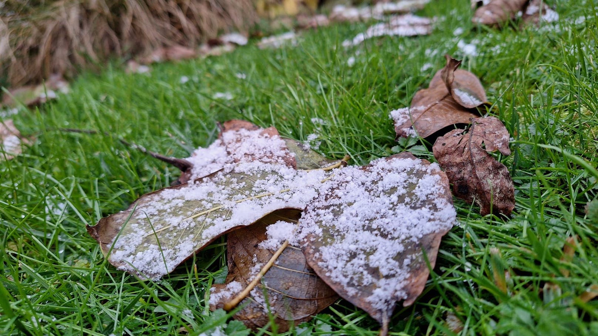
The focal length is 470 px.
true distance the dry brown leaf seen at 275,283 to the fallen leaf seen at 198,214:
2.9 inches
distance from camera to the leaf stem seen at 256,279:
10.9 inches
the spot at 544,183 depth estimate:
10.9 inches
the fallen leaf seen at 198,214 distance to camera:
12.3 inches
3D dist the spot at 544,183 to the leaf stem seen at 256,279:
7.1 inches
